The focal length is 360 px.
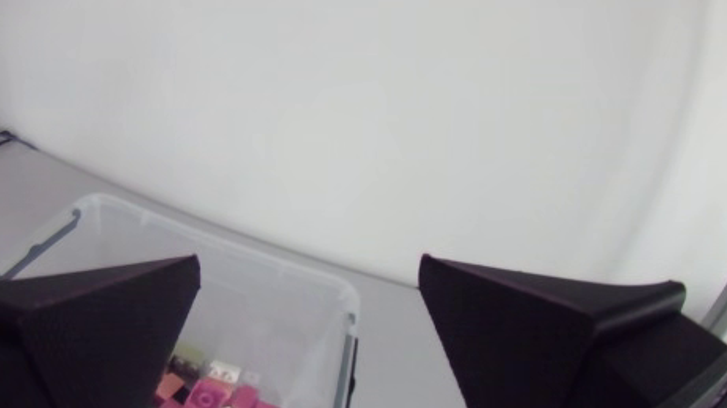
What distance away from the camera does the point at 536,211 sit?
1.867 ft

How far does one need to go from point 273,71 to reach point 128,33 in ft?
0.917

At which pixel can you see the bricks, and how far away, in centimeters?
(215, 396), 30.4 centimeters

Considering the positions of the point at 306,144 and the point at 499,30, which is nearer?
the point at 499,30

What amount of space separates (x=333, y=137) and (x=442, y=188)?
0.188 m

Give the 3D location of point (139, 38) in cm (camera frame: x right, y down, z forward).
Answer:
(-36.8, -27.4, 46.5)

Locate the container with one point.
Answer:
(295, 290)

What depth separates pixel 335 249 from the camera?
0.623 metres

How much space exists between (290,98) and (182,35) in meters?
0.209

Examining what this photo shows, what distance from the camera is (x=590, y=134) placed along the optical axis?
1.647ft

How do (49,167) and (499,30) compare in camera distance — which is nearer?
(499,30)

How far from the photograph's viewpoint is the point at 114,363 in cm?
5.9

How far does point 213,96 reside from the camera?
0.511 metres

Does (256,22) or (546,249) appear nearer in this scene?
(256,22)

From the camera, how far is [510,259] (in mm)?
614

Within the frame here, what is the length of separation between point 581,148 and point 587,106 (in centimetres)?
7.1

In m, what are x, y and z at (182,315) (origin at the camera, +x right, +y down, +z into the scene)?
(-0.053, 0.035, 0.094)

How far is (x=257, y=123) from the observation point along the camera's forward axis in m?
0.529

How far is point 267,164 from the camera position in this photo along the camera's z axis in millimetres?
559
